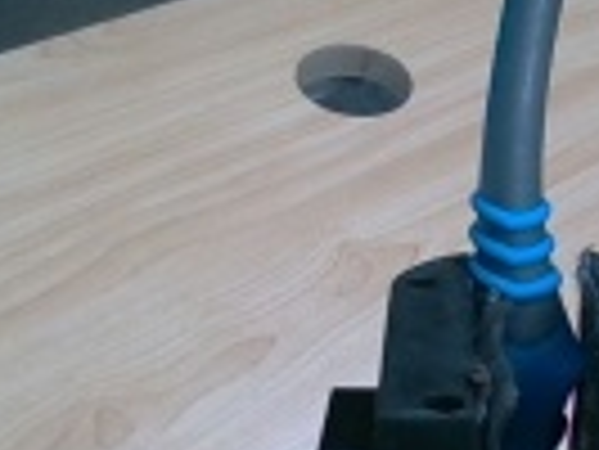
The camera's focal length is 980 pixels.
Which is nearer to us in this shot, the spot at (x=412, y=389) or the spot at (x=227, y=326)?

spot at (x=412, y=389)

The spot at (x=547, y=159): more than 200 millimeters from the lens or not? Reply YES or NO.

YES

How far away does the spot at (x=29, y=312) sit from the point where this was shot in millimetres? Leave out the unit.

321

